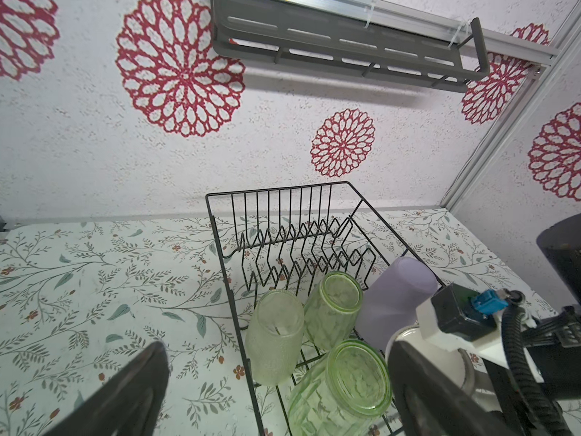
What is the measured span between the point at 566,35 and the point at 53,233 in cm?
116.8

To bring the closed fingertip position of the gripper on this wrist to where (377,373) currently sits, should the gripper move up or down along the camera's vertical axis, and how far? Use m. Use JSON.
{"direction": "down", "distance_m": 0.086}

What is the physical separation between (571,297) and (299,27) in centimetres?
82.4

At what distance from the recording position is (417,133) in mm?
655

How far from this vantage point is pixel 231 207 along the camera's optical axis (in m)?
0.615

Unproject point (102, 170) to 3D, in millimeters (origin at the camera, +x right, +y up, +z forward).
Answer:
(-377, 89, 474)

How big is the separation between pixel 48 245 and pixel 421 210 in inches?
36.72

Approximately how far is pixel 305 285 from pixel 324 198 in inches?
11.22

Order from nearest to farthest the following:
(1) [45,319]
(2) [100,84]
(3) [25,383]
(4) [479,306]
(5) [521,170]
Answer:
(4) [479,306] < (3) [25,383] < (1) [45,319] < (2) [100,84] < (5) [521,170]

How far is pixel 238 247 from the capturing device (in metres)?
0.520

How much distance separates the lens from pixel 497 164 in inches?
28.72

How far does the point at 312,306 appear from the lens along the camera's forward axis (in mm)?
365

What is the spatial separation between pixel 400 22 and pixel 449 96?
260 millimetres

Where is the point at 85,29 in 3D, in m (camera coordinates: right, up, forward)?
(-0.305, 0.263, 0.349)

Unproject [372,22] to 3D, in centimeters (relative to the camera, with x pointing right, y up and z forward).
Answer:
(14.2, 31.9, 42.9)

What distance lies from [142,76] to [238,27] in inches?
7.55

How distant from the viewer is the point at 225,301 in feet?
1.410

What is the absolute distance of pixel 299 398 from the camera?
0.275 m

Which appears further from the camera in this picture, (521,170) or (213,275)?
(521,170)

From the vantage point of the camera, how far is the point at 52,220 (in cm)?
48.1

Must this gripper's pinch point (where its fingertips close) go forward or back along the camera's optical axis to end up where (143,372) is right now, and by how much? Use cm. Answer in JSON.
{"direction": "back", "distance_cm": 1.8}

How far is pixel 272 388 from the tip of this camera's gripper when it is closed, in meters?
0.311

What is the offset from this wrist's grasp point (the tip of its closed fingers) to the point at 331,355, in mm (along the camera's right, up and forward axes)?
(43, -74, 142)

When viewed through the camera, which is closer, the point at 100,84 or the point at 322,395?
the point at 322,395

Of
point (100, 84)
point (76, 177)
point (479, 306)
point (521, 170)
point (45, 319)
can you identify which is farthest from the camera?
point (521, 170)

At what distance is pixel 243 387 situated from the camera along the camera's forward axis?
34.4 centimetres

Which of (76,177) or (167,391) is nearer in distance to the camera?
(167,391)
